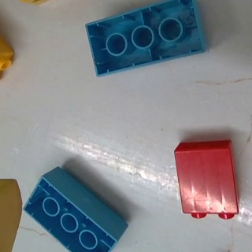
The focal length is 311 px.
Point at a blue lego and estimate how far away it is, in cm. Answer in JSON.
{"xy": [76, 217], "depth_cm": 19.7}
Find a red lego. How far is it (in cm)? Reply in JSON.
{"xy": [205, 179], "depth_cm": 17.3}
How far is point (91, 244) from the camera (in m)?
0.196
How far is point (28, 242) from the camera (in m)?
0.241
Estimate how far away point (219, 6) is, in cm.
17.6
